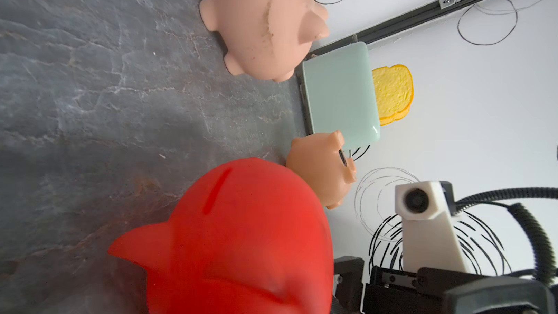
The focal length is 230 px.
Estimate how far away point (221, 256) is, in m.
0.096
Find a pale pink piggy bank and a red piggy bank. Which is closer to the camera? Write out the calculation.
Pale pink piggy bank: pixel (263, 11), depth ≈ 20.9 cm
Red piggy bank: pixel (238, 259), depth ≈ 9.5 cm
Comparison: 9.5 < 20.9
Closer to the camera: red piggy bank
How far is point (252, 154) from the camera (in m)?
0.294
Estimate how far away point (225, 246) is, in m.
0.097
